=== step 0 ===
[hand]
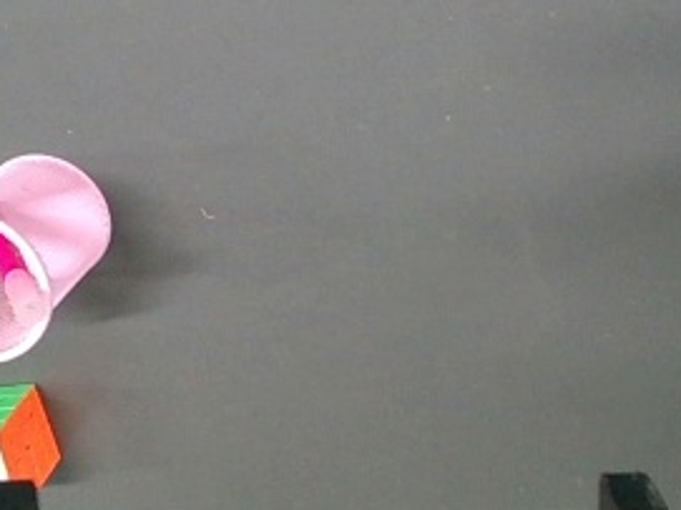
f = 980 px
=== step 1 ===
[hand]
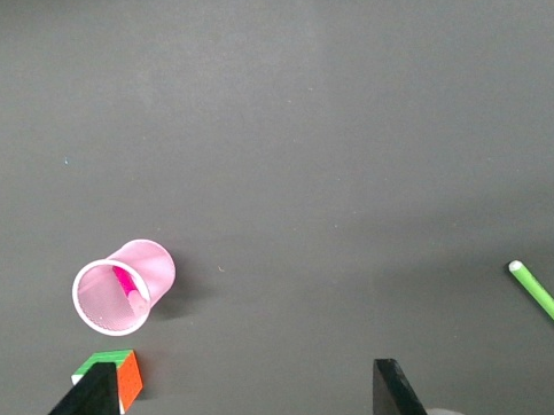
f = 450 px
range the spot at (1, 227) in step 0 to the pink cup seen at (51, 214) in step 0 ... 50 mm
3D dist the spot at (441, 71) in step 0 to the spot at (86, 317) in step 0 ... 279 mm
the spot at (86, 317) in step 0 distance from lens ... 634 mm
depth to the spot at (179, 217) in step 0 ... 593 mm
